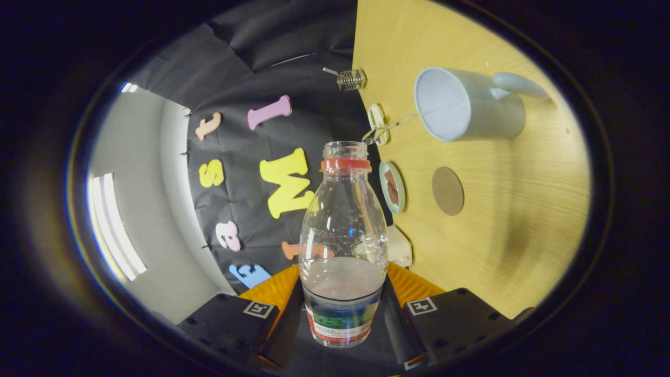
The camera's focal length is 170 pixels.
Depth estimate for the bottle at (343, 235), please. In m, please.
0.09
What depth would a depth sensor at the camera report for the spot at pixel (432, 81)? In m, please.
0.12
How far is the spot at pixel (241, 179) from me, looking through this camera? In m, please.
0.90
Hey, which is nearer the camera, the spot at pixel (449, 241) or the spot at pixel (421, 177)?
spot at pixel (449, 241)
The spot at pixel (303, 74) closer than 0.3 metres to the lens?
nope
